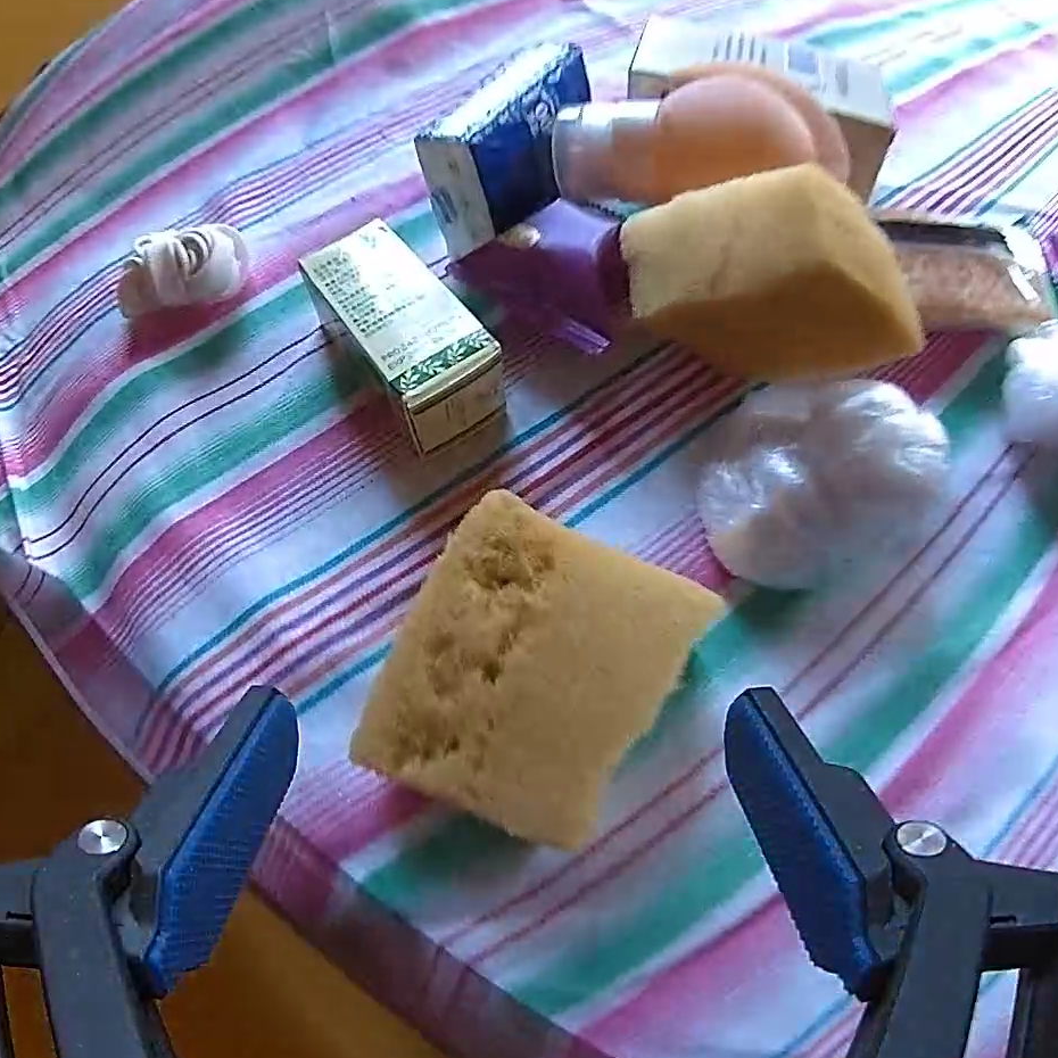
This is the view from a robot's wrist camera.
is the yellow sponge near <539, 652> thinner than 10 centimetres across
yes
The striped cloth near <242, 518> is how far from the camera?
20.5 centimetres
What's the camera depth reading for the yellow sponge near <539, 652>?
15.0 centimetres
